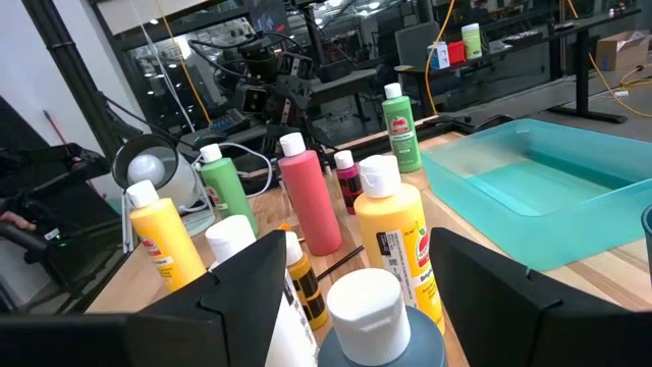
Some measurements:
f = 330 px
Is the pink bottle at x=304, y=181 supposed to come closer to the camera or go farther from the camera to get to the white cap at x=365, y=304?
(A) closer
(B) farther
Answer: (A)
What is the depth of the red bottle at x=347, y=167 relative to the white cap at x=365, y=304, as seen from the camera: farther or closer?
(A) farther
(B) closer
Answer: (A)
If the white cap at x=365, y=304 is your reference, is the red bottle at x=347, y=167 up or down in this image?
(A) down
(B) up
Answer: (B)
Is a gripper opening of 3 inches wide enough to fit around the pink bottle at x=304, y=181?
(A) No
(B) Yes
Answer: (B)
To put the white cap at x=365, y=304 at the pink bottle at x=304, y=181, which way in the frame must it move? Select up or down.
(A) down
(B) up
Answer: (B)
